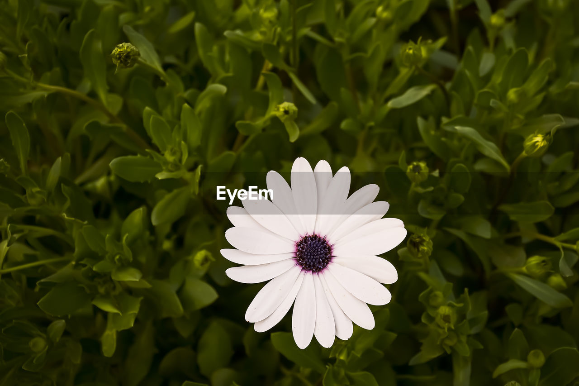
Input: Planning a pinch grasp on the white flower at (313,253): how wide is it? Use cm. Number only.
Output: 6.1
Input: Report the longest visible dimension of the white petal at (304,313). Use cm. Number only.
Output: 2.4
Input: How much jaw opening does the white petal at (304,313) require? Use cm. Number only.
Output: 0.7
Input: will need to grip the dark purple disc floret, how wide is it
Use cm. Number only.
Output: 1.2
